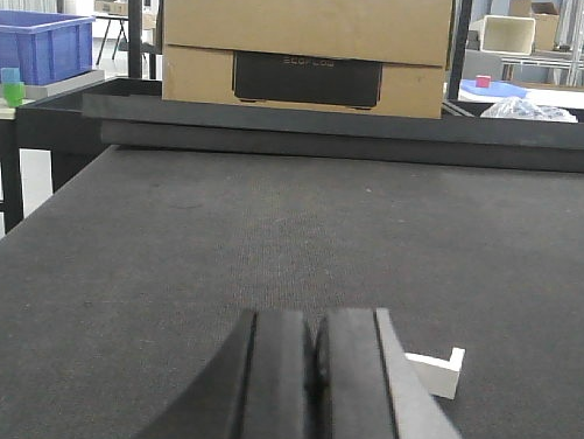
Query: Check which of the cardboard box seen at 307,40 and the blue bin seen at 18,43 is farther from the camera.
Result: The blue bin
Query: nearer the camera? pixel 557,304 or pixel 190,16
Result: Pixel 557,304
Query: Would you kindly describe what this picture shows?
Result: A gripper reaches over a mostly empty dark tabletop with a small white object by its fingers, while a large cardboard box, a plastic bin and other items sit in the background.
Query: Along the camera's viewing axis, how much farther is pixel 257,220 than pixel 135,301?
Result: Approximately 18.4 cm
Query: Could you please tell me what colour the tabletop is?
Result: The tabletop is dark grey.
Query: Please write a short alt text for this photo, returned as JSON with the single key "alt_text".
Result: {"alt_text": "A gripper over a dark work surface, with a white object near its fingers and a large cardboard box in the background."}
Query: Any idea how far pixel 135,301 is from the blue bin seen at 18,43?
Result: Approximately 116.2 cm
